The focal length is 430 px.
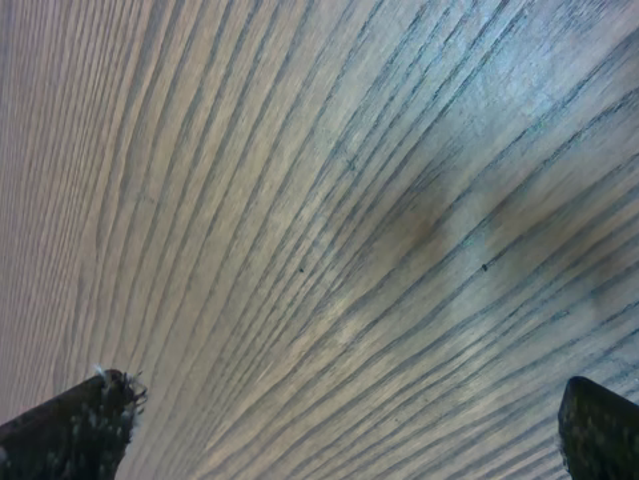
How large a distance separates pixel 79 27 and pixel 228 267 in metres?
0.120

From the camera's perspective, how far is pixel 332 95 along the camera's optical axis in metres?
0.138

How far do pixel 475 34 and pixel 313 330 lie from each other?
0.392 feet

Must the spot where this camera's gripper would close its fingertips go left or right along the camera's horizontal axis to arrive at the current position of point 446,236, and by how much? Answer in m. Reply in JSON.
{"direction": "right", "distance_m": 0.033}

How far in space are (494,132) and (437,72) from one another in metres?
0.023

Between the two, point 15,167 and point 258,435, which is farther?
point 15,167

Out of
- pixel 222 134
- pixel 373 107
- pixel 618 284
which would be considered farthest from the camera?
pixel 222 134

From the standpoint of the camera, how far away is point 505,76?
110 millimetres

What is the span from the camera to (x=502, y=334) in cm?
13.3

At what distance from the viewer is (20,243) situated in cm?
28.2

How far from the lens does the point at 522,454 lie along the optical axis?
14.3 cm

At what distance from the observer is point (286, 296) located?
0.176m

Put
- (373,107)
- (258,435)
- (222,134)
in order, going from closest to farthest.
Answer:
(373,107) → (222,134) → (258,435)

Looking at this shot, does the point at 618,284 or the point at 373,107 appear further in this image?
the point at 373,107

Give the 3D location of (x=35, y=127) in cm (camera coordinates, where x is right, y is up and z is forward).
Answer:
(-14.5, 5.8, 23.2)

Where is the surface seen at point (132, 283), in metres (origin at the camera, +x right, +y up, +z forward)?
(-0.096, -0.022, 0.232)

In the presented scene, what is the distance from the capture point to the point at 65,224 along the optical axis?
0.811 feet

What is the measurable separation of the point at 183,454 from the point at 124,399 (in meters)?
0.199

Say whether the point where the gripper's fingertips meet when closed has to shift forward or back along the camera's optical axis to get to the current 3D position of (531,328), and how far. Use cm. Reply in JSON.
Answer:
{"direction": "forward", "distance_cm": 3.3}

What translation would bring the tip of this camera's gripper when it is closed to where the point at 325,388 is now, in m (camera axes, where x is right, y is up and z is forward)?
(-0.004, -0.028, 0.088)

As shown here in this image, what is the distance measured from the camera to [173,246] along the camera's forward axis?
20.4 cm

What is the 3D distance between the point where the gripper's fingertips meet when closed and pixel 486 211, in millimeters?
66

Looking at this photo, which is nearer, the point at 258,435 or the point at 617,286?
the point at 617,286

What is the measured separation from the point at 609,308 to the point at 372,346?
0.263 feet

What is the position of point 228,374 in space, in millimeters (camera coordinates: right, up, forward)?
(-44, -65, 214)

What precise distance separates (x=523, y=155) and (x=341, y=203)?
0.061 meters

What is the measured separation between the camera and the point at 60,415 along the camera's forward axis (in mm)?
77
